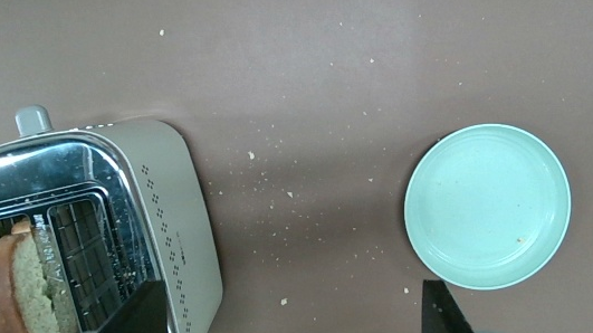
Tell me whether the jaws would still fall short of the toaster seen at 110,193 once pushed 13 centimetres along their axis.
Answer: yes
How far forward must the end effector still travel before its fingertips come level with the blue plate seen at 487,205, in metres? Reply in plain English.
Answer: Depth-wise, along the approach, the blue plate seen at 487,205 lies in front of the fingers by 0.357 metres.
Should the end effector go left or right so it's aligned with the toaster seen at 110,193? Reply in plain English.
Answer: The side of the gripper that the toaster seen at 110,193 is on is the left.
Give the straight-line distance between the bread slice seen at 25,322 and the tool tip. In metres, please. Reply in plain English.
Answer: The Euclidean distance from the gripper fingertips to the bread slice seen at 25,322 is 0.258 metres.
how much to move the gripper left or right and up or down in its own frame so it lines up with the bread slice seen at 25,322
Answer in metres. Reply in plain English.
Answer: To center the bread slice seen at 25,322 on the tool axis, the gripper moves 0.202 metres left and 0.090 metres down.
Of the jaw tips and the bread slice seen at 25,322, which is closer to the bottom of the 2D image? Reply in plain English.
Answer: The bread slice seen at 25,322 is nearer the bottom of the 2D image than the jaw tips.
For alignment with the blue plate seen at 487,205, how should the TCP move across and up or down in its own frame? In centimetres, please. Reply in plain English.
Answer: To line the gripper up with the blue plate seen at 487,205 in its own frame, it should move 21.0 centimetres right and 6.6 centimetres down.
